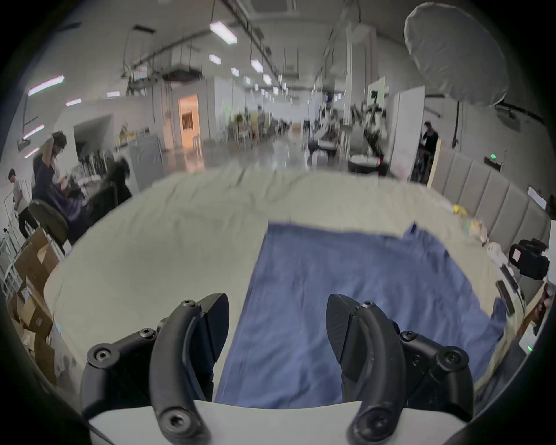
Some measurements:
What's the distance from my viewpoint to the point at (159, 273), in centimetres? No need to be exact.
I'd say 31 cm.
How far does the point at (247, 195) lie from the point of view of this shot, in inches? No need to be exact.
That's 26 in.
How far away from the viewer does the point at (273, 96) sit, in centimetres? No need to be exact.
Looks like 535 cm.
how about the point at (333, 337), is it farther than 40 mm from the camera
yes
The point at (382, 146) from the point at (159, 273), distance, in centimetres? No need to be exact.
Roughly 436 cm in a straight line.
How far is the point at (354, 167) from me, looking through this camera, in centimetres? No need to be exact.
Depth: 248 cm.
